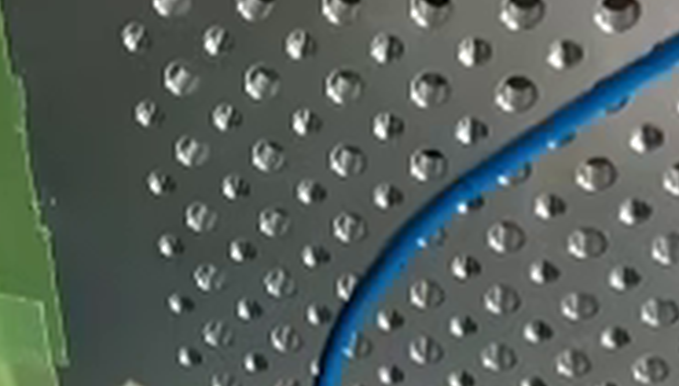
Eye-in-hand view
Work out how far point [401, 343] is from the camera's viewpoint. 306 mm
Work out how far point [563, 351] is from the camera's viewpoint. 298 mm
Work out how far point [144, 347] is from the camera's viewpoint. 324 mm
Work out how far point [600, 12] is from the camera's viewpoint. 250 mm
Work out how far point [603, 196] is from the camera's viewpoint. 270 mm
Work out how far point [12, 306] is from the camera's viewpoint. 325 mm
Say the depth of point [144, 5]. 264 mm
